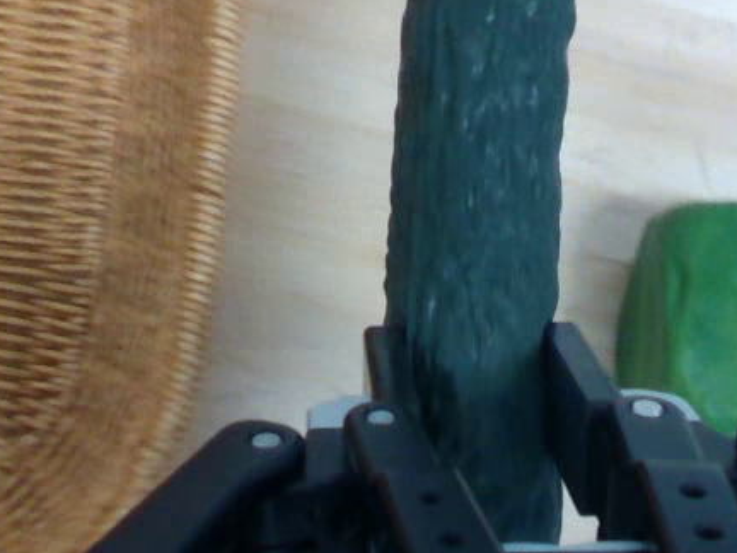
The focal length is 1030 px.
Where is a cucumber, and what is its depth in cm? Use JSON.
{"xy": [490, 12], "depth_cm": 18.1}
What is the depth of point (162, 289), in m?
0.29
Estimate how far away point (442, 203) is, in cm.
18.1
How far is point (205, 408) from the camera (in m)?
0.32
